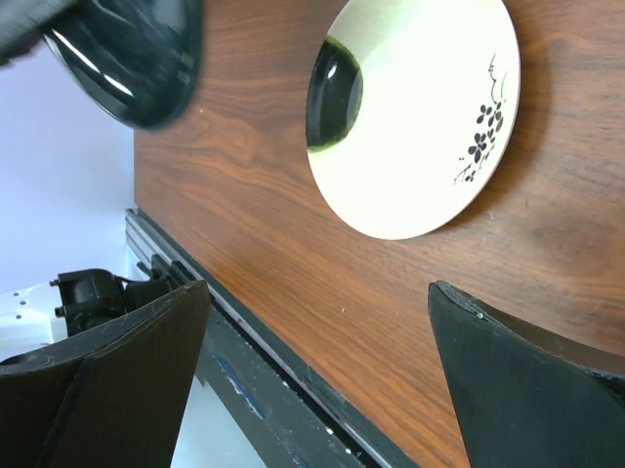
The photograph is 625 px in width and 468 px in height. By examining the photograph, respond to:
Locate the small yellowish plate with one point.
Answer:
[420,127]

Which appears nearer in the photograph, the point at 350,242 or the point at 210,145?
the point at 350,242

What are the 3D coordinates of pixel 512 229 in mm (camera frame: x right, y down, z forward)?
(95, -5, 190)

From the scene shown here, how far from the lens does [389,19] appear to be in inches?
8.88

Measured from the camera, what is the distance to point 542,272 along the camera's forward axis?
181 mm

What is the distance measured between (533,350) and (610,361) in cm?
1.3

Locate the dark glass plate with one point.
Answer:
(127,58)

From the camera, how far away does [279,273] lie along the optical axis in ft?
1.177

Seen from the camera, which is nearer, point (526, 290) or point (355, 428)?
point (526, 290)

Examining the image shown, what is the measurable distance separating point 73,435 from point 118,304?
1.568 feet

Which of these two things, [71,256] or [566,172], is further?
[71,256]

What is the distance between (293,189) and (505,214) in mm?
183

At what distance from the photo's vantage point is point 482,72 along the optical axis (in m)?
0.188

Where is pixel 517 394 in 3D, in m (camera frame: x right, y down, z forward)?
(0.042, 0.033, 0.082)

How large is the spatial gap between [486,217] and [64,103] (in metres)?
0.722

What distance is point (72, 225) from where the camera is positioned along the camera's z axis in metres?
0.724

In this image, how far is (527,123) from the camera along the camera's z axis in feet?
0.587

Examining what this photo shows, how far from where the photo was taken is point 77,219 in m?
0.726

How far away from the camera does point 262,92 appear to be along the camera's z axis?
0.354 metres
